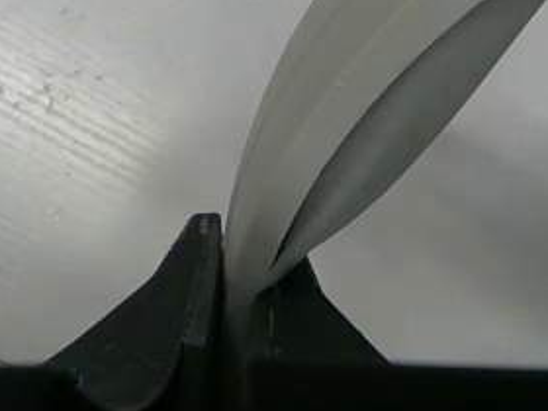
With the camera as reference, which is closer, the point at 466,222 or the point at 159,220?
the point at 159,220

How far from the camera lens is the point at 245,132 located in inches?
12.49

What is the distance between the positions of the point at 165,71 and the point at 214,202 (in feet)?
0.19

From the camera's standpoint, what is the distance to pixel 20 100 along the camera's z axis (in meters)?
0.30

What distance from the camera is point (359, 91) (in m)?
0.09

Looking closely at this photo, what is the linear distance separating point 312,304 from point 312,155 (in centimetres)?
2.1

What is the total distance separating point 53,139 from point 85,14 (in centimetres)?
5.2

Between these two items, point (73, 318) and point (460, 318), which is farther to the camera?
point (460, 318)

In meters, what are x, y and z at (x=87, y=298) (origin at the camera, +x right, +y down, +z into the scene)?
(-0.072, 0.036, 0.300)

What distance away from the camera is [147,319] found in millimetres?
97

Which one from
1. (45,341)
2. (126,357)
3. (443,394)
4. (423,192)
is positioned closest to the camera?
(443,394)

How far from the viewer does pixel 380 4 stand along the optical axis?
0.09 m

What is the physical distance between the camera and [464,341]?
0.34 meters

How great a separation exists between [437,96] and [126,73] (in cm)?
22.4

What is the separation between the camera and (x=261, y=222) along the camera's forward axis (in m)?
0.10

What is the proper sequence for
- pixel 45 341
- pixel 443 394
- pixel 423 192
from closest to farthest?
pixel 443 394 → pixel 45 341 → pixel 423 192

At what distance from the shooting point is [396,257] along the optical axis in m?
0.33

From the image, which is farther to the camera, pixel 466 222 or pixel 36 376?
pixel 466 222

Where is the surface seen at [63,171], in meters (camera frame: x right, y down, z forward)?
(-0.082, -0.014, 0.299)

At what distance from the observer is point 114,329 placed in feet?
0.31

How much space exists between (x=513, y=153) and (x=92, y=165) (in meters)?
0.18

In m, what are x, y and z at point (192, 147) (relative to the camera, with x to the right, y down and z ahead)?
(-0.033, -0.024, 0.312)

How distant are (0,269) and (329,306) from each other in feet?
0.72
